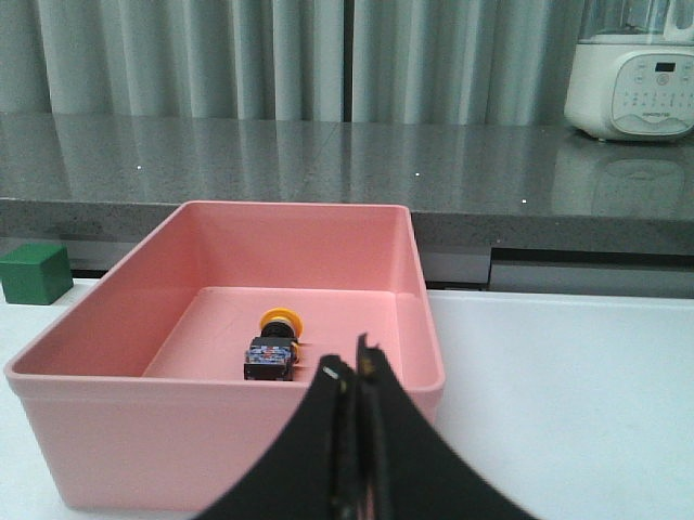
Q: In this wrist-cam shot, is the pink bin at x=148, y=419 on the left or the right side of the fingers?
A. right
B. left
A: B.
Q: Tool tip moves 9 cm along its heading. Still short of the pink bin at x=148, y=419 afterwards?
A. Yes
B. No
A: A.
